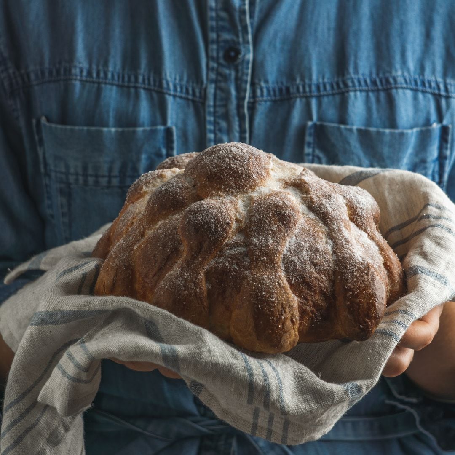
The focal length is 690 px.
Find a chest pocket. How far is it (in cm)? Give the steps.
Position in the image: (92, 172)
Endpoints: (45, 210), (172, 126)
Apparent size = √((172 − 45)² + (210 − 126)²) = 152 px
Actual size ≈ 14.4 cm
Distance from the camera = focal length × actual size / apparent size = 690 × 14.4 / 152 = 65.4 cm
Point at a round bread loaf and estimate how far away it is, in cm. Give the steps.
Position in the image: (252, 249)
Endpoints: (113, 224), (402, 279)
Apparent size = √((402 − 113)² + (279 − 224)²) = 294 px
Actual size ≈ 18.5 cm
Distance from the camera = focal length × actual size / apparent size = 690 × 18.5 / 294 = 43.4 cm
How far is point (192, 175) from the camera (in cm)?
46.2
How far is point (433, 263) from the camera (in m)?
0.464
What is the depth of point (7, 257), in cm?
66.9
